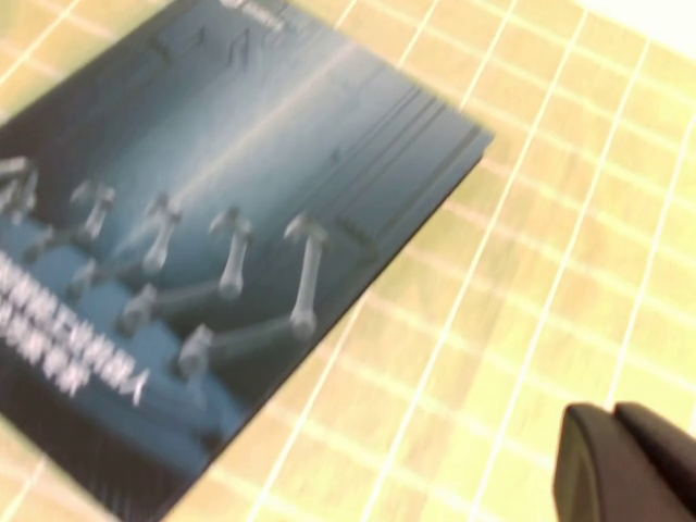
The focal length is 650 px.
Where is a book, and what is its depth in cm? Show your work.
Location: (211, 189)
Opposite edges: (44, 95), (320, 340)
Apparent size = sqrt((320 - 44)^2 + (340 - 95)^2) = 369 px
Real size ≈ 21.0 cm
Depth = focal length * real size / apparent size = 650 * 21.0 / 369 = 37.0 cm
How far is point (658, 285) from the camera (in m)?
0.397
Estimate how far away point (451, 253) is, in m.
0.381
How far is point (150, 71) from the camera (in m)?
0.391
